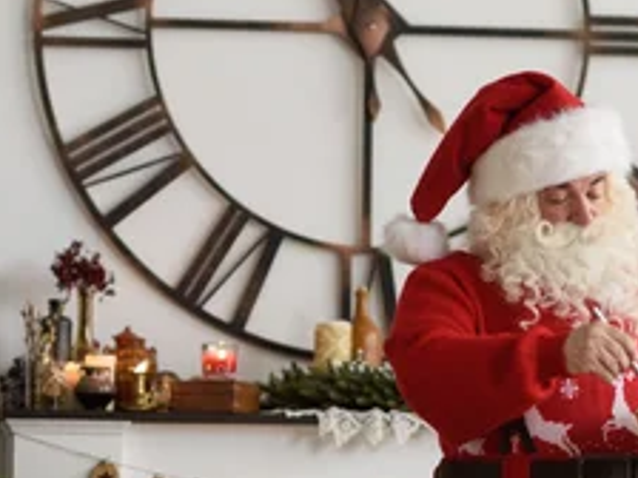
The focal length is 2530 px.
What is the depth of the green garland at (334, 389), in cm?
534.0
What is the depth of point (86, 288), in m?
5.355
